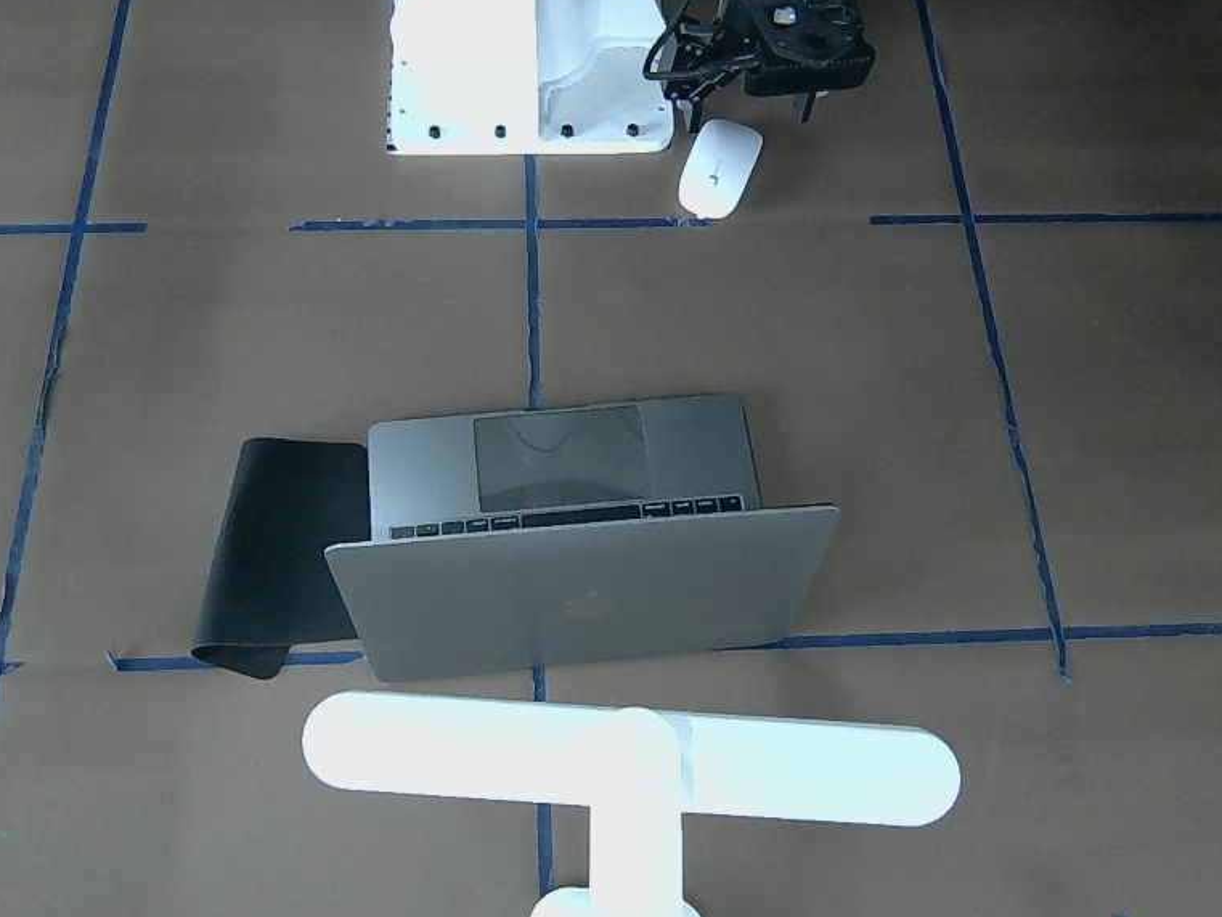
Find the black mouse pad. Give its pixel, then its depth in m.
(272, 588), 0.838 m
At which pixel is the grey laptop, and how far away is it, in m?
(495, 545), 0.650 m
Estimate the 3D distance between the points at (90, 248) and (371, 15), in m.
0.358
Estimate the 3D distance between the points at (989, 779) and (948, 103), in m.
0.651
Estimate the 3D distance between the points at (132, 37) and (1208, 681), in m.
1.112
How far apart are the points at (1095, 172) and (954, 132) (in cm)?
13.9
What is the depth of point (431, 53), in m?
1.056
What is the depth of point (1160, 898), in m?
0.779
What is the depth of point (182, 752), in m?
0.791
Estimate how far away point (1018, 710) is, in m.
0.838
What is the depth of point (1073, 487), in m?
0.916
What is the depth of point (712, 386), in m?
0.933
